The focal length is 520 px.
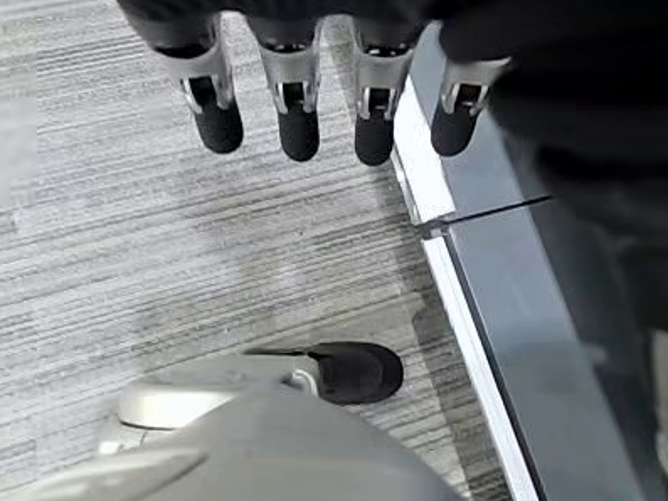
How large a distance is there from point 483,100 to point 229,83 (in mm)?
75

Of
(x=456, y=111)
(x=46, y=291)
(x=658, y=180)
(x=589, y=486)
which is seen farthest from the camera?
(x=46, y=291)

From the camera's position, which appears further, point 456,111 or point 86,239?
point 86,239

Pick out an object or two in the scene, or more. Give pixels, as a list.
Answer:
- grey striped floor [26,221]

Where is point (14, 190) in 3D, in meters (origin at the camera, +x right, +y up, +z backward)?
(-0.369, 0.070, -0.637)

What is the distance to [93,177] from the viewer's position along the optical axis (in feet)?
2.114

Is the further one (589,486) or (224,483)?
(589,486)

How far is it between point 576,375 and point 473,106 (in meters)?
0.404

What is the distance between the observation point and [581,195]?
66mm

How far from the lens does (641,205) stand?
6.1 cm

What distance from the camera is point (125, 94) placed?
2.193 feet

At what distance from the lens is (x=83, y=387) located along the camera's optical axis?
23.43 inches

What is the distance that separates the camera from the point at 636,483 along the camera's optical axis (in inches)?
17.75

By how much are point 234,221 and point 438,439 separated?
35.0 cm

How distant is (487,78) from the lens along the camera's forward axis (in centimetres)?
11.1

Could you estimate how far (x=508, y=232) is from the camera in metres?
0.492

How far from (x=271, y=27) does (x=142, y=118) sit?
1.937 ft

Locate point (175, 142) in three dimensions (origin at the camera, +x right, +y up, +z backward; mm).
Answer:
(-193, 134, -659)
